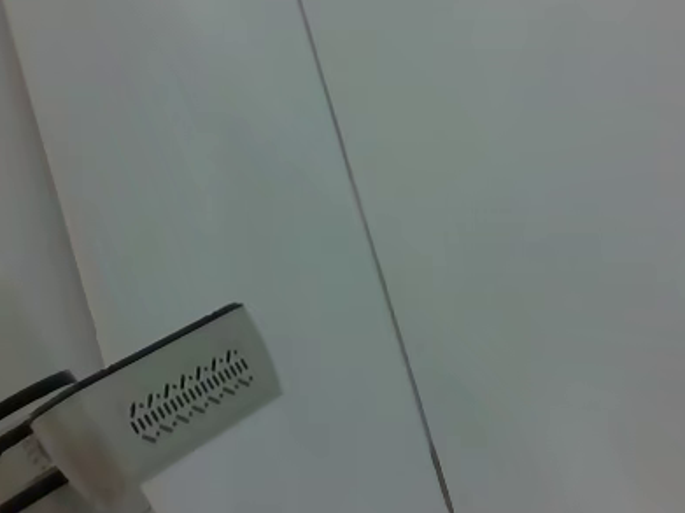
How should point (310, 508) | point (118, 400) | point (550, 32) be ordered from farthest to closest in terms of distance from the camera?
1. point (310, 508)
2. point (550, 32)
3. point (118, 400)

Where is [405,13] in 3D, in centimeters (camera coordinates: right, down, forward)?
(4.3, -16.8, 73.7)

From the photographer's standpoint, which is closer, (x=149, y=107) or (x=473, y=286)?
(x=473, y=286)

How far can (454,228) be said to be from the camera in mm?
733

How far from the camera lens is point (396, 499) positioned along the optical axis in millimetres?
815

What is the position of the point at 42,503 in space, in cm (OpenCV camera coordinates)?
(-13.3, 11.0, 46.9)

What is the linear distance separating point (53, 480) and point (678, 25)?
40.8 cm

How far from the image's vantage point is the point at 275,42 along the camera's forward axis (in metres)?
0.837

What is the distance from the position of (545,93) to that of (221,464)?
19.28 inches

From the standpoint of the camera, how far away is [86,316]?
3.614 feet

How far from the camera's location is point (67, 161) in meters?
1.080

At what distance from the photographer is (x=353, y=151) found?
793 mm

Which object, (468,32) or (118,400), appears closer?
(118,400)

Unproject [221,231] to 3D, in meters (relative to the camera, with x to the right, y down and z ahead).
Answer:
(-0.105, -0.021, 0.924)

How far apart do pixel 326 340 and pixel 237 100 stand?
21.3cm

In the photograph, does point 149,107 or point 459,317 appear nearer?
point 459,317

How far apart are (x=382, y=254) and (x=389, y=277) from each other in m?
0.018

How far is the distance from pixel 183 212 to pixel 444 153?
0.315 m

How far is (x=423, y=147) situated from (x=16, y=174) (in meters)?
0.508

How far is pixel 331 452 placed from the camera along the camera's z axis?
86.1cm

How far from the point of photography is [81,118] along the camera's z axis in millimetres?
1049

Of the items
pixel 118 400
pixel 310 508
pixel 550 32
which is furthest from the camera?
pixel 310 508

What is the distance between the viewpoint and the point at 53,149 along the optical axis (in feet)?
3.586
